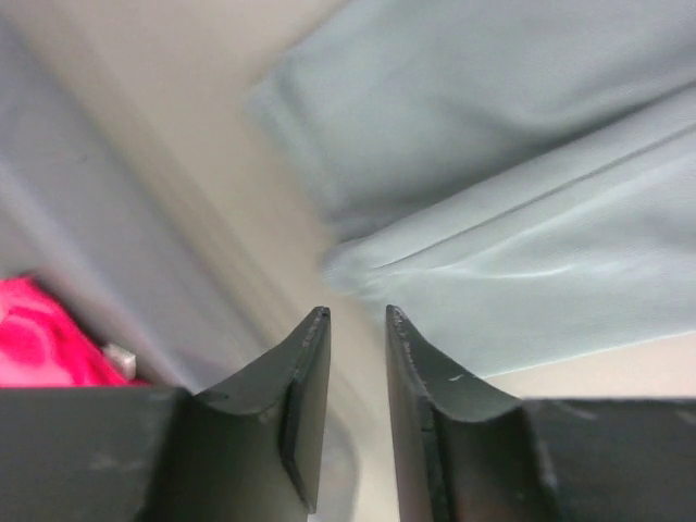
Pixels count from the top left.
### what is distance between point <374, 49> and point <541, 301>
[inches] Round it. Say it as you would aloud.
six inches

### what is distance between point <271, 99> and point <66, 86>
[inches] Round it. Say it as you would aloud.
five inches

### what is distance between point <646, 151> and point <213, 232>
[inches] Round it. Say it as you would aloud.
nine inches

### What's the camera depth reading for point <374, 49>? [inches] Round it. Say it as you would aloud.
seven inches

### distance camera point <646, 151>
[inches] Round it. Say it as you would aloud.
seven inches

